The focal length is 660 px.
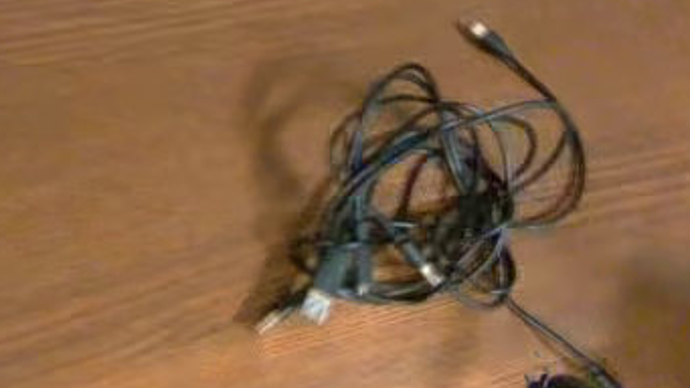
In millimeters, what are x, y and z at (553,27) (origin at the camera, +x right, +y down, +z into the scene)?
(135, -111, 459)

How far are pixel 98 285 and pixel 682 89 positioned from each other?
0.396 metres

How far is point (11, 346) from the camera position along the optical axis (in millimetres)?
295

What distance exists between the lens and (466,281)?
0.381 metres

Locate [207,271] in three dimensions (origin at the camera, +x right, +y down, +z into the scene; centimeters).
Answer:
(-7.2, 4.0, 33.7)

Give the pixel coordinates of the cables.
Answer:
(425, 203)

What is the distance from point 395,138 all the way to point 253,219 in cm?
9.8

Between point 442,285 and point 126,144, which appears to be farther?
point 442,285

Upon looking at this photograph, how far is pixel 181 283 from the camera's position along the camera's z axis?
0.330 meters

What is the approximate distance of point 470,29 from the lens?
1.434 ft

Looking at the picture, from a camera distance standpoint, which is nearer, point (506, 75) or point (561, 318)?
point (561, 318)

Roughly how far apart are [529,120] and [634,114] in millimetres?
76

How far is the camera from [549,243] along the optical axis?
405mm

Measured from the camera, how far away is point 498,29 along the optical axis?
1.460 ft

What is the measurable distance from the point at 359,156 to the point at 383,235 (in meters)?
0.048

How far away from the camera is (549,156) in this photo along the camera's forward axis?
16.72 inches

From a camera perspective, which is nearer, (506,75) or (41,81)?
(41,81)

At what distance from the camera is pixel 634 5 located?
488mm
